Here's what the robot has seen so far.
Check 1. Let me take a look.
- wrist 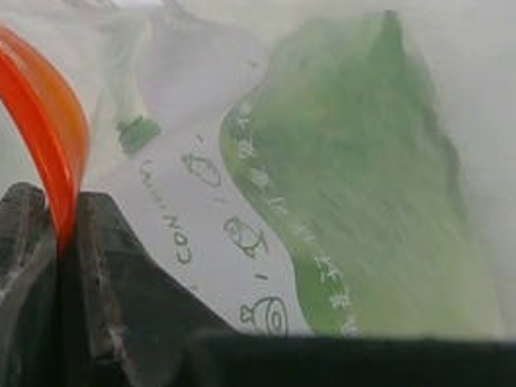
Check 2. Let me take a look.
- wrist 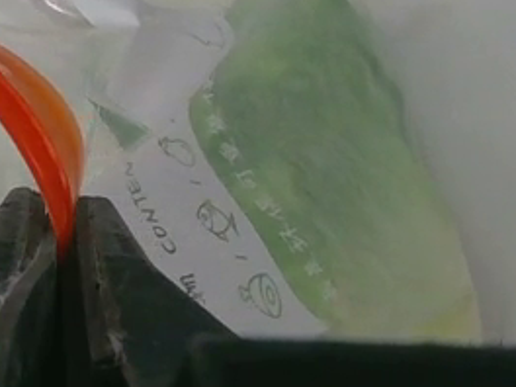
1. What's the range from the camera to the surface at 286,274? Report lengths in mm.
378 millimeters
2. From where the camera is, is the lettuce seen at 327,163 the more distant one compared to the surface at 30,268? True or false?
true
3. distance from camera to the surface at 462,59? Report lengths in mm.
383 millimeters
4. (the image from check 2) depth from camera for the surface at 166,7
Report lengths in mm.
397 millimeters
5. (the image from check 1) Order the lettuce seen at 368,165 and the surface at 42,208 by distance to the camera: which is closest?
the surface at 42,208
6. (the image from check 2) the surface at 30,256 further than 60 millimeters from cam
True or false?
true
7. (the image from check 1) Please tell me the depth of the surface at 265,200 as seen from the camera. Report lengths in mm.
352 millimeters
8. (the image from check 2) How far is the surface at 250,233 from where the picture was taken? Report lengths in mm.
377 millimeters
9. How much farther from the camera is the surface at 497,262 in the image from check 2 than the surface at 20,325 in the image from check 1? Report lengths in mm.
286 millimeters
